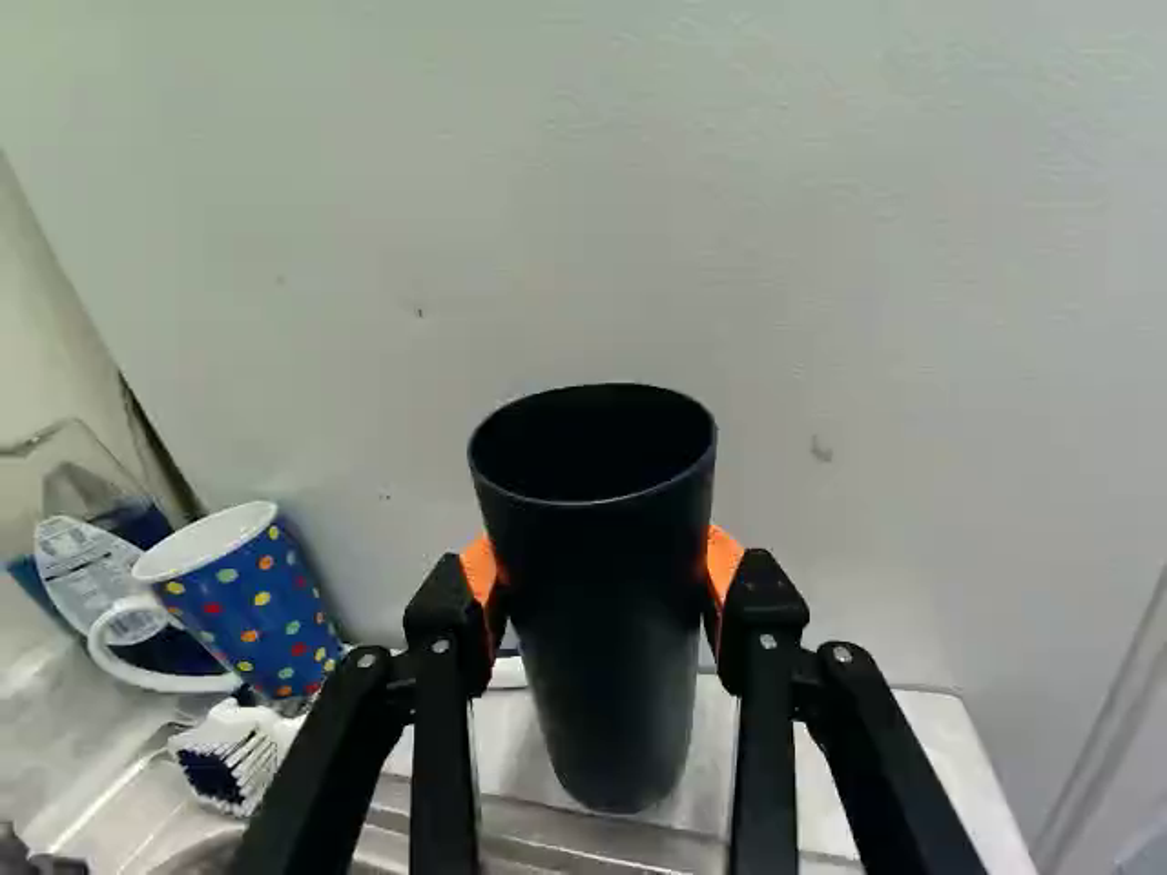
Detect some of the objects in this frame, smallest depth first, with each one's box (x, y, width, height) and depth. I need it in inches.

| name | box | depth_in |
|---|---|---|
| white scrub brush | [168, 698, 137, 120] | 10.0 |
| metal sink | [53, 729, 671, 146] | 10.7 |
| blue polka dot mug | [131, 501, 210, 199] | 11.3 |

